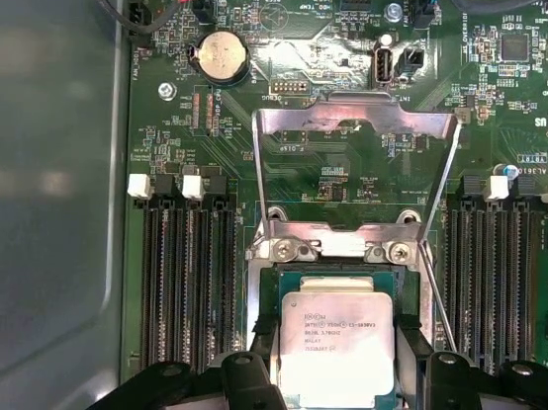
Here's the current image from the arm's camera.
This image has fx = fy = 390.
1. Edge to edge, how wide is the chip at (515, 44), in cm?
It measures about 1.2 cm.
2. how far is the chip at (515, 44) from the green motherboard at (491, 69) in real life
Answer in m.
They're about 0.015 m apart.
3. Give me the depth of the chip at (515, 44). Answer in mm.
Roughly 165 mm from the viewpoint.
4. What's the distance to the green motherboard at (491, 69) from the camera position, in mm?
About 165 mm from the camera.
